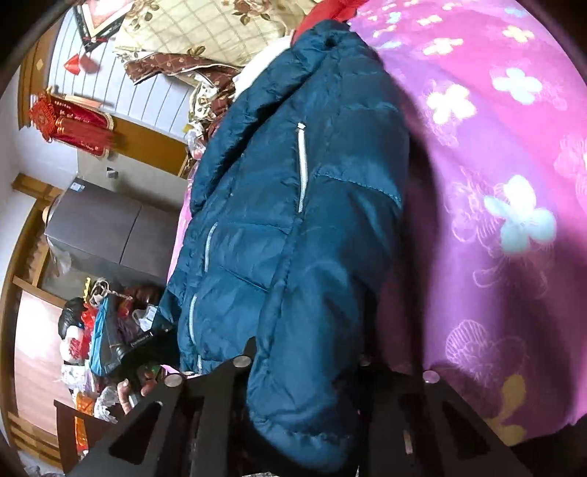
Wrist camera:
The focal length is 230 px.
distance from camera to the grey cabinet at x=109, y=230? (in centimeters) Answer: Around 118.4 centimeters.
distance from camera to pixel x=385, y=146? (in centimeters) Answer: Around 8.9 centimeters.
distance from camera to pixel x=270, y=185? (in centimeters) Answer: Around 20.5 centimeters.
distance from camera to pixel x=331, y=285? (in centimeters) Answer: Around 7.3 centimeters.
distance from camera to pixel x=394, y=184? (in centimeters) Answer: Around 8.4 centimeters.
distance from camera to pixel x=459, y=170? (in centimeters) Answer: Around 8.9 centimeters.
